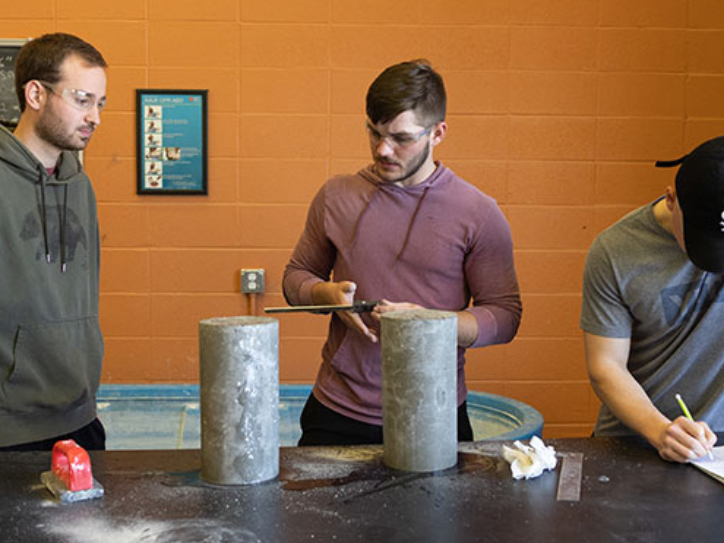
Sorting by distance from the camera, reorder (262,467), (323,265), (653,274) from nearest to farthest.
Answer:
(262,467), (653,274), (323,265)

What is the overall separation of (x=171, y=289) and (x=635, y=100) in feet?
7.01

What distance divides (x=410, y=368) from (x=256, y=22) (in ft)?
8.48

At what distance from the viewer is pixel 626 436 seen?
1.89m

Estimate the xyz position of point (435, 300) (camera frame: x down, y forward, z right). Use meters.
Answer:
(0.07, 2.13, 0.17)

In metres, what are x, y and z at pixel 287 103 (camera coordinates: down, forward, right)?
(-0.71, 3.84, -0.31)

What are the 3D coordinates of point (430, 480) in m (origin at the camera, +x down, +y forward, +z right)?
(0.36, 1.54, 0.12)

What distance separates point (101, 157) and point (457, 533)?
115 inches

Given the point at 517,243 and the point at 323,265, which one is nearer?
the point at 323,265

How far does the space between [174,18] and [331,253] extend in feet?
6.33

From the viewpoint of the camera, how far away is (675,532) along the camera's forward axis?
129 centimetres

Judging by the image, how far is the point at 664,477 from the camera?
1.55 meters

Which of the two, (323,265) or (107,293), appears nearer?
(323,265)

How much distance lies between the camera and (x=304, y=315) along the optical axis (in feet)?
12.8

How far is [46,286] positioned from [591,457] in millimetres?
1220

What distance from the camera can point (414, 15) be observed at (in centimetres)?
382

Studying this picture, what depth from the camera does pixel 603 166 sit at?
390 centimetres

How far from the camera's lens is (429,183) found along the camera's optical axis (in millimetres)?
2187

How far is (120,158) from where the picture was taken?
3827 mm

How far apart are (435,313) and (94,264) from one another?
100 cm

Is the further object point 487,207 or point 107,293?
point 107,293

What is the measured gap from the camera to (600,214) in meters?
3.91

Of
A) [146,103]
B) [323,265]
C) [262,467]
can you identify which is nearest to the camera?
[262,467]
